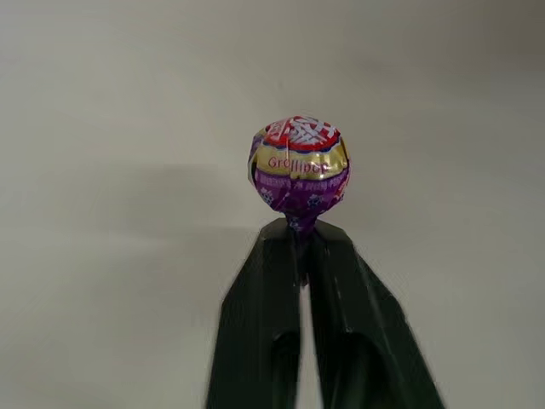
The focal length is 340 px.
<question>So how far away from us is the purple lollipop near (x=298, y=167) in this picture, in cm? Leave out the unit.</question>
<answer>8.1</answer>
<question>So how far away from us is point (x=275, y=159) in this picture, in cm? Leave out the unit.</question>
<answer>8.2</answer>
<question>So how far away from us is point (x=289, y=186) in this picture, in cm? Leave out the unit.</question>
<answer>8.0</answer>
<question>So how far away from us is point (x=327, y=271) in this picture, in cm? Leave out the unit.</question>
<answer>7.1</answer>
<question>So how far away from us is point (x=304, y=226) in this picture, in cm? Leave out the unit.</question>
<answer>8.5</answer>
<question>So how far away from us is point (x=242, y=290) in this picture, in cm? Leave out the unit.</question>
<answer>6.9</answer>
